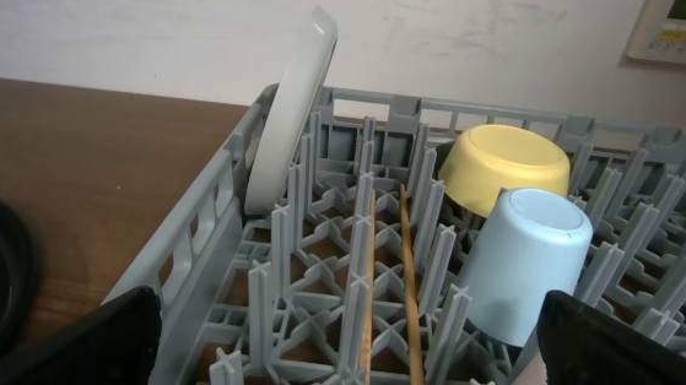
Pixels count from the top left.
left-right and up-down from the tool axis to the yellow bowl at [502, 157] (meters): 0.129 to the right, 0.063 down
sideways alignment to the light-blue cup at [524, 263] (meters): 0.104 to the right
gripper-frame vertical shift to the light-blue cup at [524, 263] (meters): 0.080 down
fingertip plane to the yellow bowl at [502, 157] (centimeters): 23.5
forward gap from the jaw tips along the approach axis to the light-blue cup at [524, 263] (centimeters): 11.8
